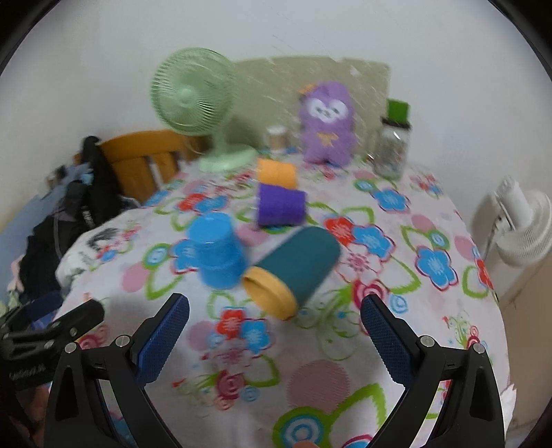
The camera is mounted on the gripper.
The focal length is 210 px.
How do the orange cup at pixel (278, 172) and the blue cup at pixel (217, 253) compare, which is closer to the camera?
Going with the blue cup.
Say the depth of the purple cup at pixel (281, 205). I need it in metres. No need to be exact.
It's roughly 0.29 m from the lens.
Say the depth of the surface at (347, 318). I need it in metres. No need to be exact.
The depth is 0.21 m.
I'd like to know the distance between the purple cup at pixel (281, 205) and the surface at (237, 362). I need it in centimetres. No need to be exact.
approx 21 cm
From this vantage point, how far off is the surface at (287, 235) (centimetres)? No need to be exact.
Depth: 32 cm.
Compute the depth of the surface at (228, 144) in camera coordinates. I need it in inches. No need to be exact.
The camera is 25 in from the surface at (228, 144).
